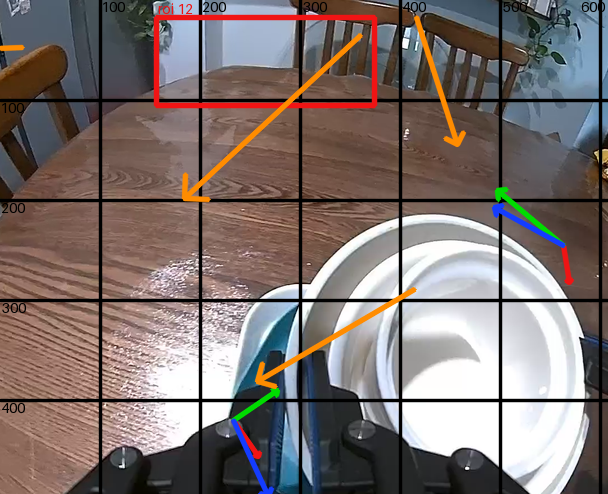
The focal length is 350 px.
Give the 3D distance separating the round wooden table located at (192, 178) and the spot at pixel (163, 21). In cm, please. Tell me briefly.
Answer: They're about 116.4 centimeters apart.
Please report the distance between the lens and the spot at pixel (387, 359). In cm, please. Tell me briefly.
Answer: Depth: 10.4 centimeters.
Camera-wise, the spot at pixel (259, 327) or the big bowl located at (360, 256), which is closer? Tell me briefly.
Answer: The nearer one is the big bowl located at (360, 256).
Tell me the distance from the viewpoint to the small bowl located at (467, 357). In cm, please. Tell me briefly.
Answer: Maybe 13.7 centimeters.
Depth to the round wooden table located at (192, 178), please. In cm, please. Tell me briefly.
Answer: The depth is 34.8 centimeters.
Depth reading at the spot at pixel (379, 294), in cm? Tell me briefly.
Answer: Estimated at 12.7 centimeters.
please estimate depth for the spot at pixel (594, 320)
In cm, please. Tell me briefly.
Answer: The camera is 26.8 centimeters from the spot at pixel (594, 320).
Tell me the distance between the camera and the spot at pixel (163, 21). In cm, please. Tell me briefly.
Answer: Its depth is about 105.3 centimeters.
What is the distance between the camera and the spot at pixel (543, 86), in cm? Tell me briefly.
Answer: It's roughly 115.0 centimeters from the lens.
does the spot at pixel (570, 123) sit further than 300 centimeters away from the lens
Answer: No
